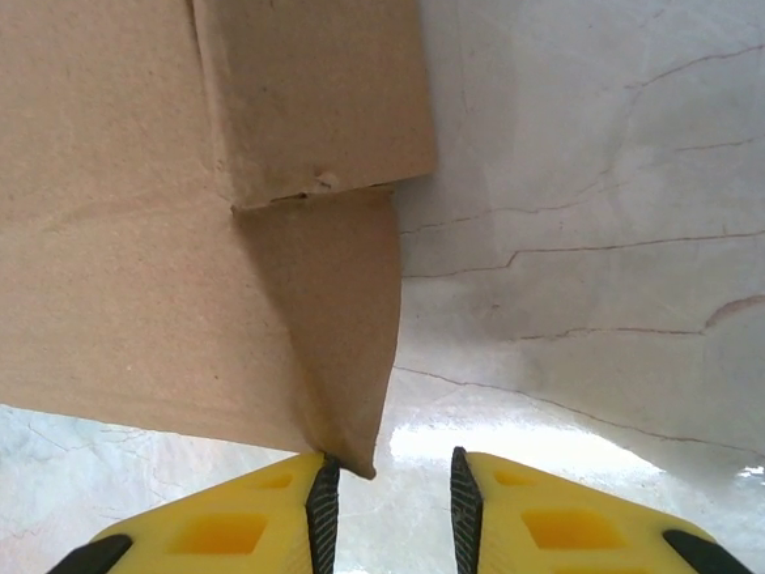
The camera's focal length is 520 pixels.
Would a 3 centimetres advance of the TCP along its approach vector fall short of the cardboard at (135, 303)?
No
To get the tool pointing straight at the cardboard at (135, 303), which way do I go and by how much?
4.7 centimetres left / 2.8 centimetres up
